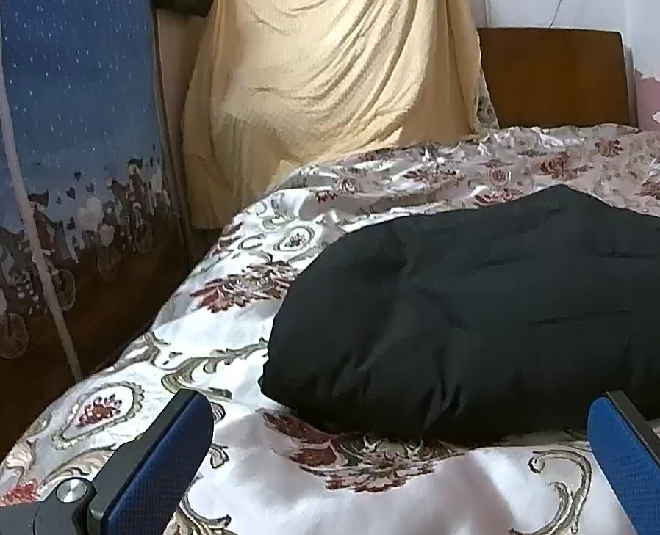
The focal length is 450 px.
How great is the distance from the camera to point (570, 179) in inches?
37.71

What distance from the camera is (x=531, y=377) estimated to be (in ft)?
0.820

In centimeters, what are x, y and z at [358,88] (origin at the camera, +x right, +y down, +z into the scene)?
(8.7, -64.1, 153.4)

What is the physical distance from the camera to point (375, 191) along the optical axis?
0.966 meters

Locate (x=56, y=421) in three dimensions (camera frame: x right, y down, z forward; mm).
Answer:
(-199, 107, 267)

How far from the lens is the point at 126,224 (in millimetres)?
1119

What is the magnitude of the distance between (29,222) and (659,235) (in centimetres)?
103.9

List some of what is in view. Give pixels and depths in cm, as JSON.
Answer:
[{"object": "folded black padded garment", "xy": [556, 312], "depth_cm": 26.8}]

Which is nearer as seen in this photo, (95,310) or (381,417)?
(381,417)

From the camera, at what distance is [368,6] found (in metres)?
1.581

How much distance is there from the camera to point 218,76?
59.83 inches

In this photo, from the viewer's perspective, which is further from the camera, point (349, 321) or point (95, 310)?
point (95, 310)

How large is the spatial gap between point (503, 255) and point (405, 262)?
3.56 inches

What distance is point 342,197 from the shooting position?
85.1 centimetres

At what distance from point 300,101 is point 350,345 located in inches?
53.80

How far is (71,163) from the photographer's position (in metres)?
0.918

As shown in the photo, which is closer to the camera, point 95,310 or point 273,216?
point 273,216

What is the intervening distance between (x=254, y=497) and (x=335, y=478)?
0.156ft
